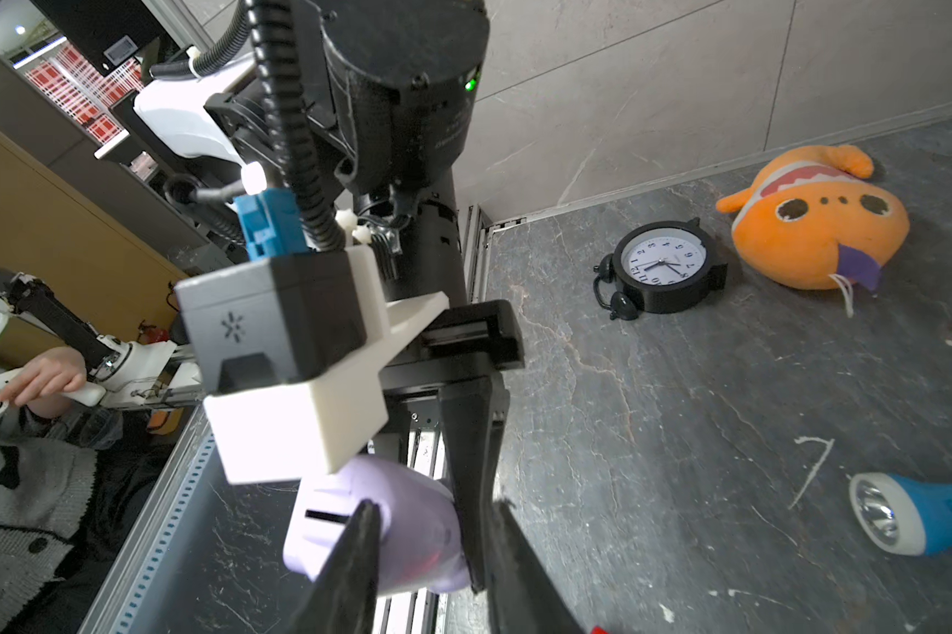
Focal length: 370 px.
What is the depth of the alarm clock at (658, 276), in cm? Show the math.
True span ≈ 10.8 cm
Edge pixels: (635, 229), (676, 311)
Span in pixels = √((676 - 635)² + (311 - 229)²) = 92 px
Distance from the camera = focal length · true span / span in pixels = 370 · 10.8 / 92 = 43.4 cm
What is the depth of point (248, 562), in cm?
50.1
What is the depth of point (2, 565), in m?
0.592
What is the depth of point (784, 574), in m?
0.281
